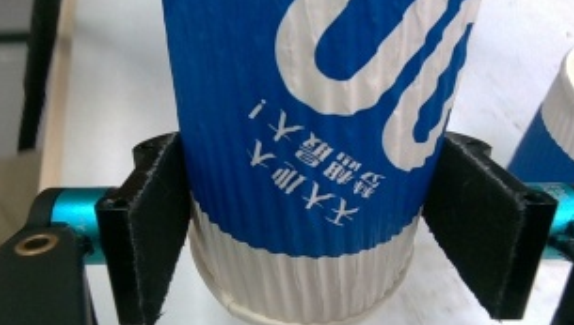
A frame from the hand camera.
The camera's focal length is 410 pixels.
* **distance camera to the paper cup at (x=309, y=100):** 3 inches
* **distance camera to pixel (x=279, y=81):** 3 inches
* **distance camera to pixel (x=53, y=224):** 3 inches
